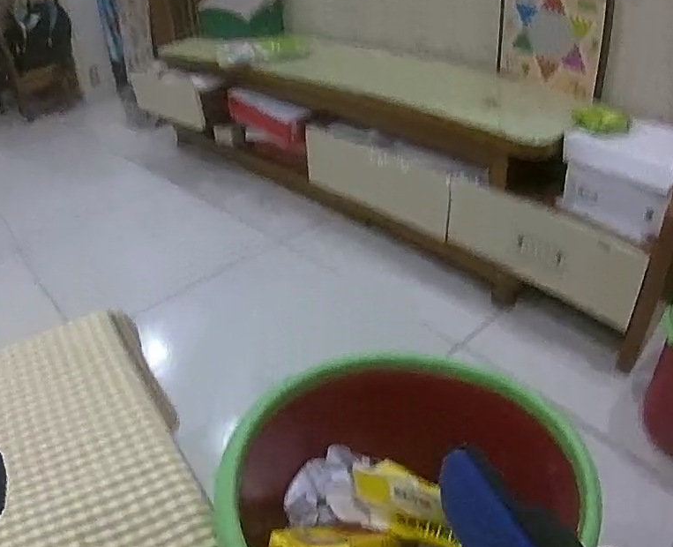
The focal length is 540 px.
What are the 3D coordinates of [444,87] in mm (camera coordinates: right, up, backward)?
(282, 454, -1279)

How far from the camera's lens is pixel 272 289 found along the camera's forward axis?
51.44 inches

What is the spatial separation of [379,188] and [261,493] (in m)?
1.092

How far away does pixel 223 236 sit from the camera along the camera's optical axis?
152.0 cm

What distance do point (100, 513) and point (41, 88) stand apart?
3111 millimetres

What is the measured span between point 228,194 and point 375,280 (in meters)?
0.670

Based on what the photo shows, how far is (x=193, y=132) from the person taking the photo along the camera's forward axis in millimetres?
2022

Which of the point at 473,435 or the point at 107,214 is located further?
the point at 107,214

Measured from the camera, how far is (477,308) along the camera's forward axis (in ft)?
4.030

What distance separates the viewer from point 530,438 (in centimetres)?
37.7

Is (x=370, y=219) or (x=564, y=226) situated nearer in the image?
(x=564, y=226)

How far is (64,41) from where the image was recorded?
2.669 meters

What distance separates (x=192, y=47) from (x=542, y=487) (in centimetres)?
197.2

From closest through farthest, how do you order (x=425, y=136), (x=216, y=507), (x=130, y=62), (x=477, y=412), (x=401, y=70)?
(x=216, y=507)
(x=477, y=412)
(x=425, y=136)
(x=401, y=70)
(x=130, y=62)

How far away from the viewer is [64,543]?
302 millimetres

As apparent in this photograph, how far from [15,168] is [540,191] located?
219.7 centimetres

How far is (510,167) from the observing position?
3.570ft

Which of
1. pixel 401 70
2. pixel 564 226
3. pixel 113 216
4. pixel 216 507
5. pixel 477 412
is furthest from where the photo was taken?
pixel 113 216

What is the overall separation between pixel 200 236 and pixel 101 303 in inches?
14.44

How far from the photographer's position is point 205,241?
1.505 metres

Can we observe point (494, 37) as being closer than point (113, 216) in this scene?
Yes

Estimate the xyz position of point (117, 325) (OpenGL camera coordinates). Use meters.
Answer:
(-0.229, -0.055, -0.539)

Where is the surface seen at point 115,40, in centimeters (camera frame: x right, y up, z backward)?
(-128.1, 145.1, -289.7)
